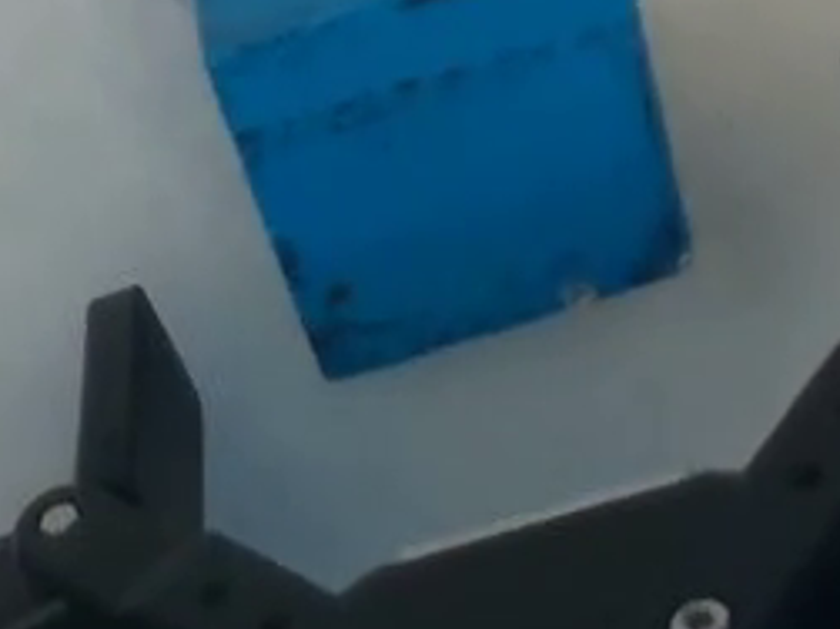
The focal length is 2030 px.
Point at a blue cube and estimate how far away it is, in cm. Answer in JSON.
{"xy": [433, 71], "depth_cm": 23.7}
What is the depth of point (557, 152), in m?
0.24
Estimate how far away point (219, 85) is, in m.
0.24
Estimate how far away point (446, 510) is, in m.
0.34
